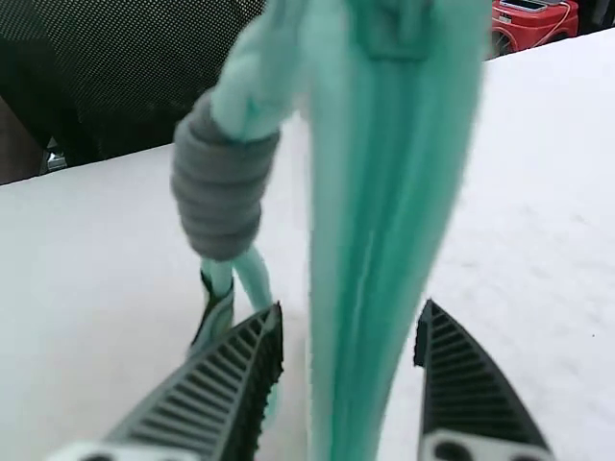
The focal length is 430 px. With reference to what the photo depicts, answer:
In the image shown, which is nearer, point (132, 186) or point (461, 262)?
point (461, 262)

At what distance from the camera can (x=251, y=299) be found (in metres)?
0.291

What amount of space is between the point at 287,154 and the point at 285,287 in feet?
0.518

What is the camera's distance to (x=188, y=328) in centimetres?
28.1

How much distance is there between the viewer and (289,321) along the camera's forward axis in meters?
0.271

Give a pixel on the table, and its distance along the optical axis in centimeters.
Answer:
(87,289), 32.4 centimeters

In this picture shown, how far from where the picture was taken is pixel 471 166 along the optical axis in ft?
1.129

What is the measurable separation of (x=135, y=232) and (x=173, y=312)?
0.101 m

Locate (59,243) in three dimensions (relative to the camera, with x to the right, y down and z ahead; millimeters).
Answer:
(-210, 8, 370)

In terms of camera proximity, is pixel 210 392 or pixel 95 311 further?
pixel 95 311

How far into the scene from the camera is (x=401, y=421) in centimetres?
21.5

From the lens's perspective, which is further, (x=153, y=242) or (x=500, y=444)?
(x=153, y=242)

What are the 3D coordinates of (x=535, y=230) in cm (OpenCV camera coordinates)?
(15.1, -0.3, 28.7)

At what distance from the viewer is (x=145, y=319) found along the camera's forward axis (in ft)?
0.962

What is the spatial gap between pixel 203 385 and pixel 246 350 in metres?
0.015

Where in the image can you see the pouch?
(384, 192)

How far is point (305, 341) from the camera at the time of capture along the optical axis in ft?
0.851

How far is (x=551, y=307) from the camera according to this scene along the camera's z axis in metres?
0.245
